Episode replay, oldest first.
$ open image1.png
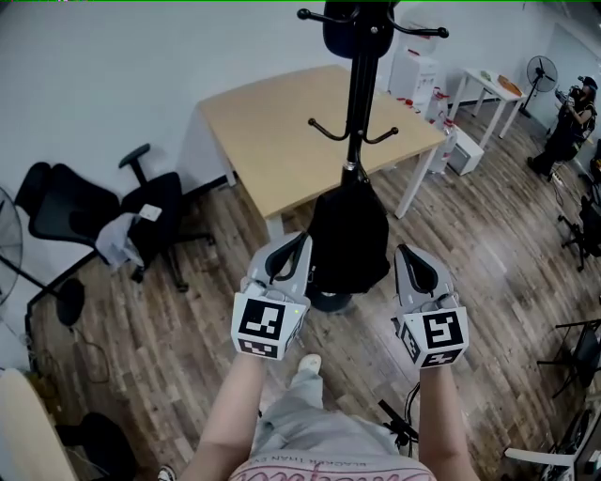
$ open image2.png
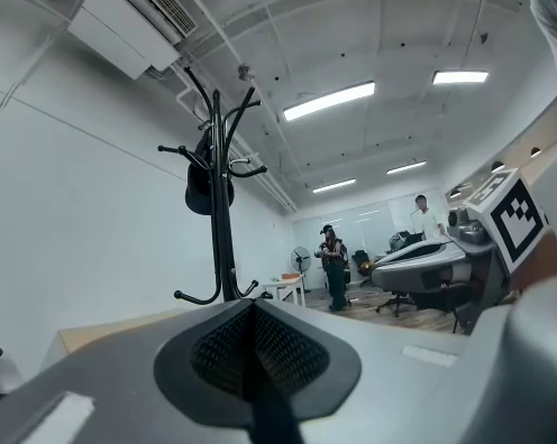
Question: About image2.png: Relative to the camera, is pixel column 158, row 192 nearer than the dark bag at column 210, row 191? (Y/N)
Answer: N

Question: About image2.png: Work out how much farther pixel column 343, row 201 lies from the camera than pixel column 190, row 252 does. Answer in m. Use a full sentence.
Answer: The extra depth of pixel column 343, row 201 over pixel column 190, row 252 is 3.9 m.

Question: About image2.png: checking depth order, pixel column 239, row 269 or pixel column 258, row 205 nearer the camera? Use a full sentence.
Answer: Of the two, pixel column 239, row 269 and pixel column 258, row 205, the one nearest the camera is pixel column 239, row 269.

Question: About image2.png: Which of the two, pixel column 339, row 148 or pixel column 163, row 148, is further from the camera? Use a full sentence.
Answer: Given pixel column 339, row 148 and pixel column 163, row 148, the farther one from the lens is pixel column 339, row 148.

